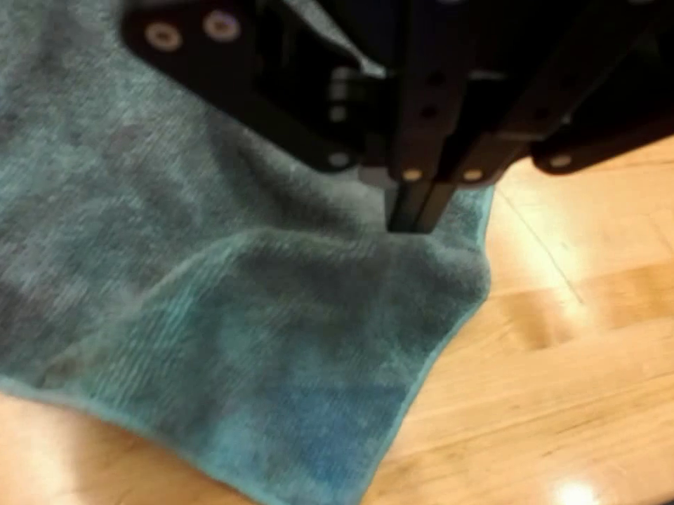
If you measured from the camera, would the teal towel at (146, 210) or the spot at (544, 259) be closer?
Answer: teal towel at (146, 210)
